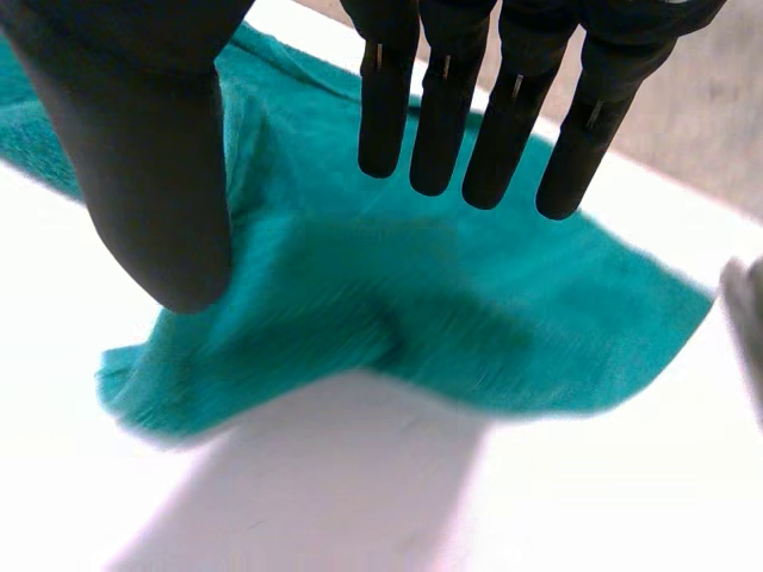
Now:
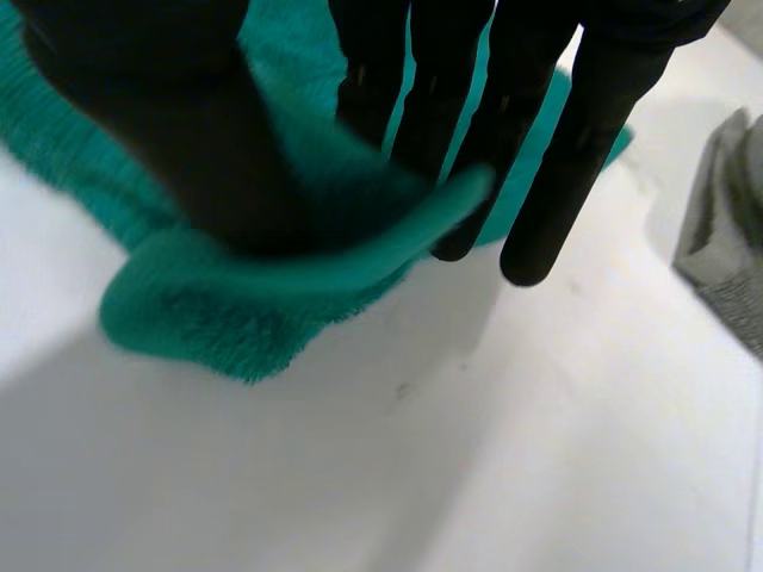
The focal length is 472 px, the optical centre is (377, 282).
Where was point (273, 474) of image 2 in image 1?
out of view
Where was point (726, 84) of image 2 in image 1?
[700, 229]
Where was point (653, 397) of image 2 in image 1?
out of view
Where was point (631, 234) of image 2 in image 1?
[717, 414]
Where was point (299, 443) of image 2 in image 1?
out of view
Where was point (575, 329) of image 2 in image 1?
[733, 552]
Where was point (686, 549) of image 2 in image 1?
out of view
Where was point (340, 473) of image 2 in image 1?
out of view
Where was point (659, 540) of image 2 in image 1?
out of view
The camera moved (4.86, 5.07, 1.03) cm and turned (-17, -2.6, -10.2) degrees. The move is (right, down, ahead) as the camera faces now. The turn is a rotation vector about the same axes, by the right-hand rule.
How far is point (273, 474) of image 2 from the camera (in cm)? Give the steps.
In image 1: out of view, so can't triangulate
Depth by eye ≈ 12.0 cm
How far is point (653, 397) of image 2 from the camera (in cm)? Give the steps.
In image 1: out of view, so can't triangulate
Depth by eye ≈ 18.3 cm
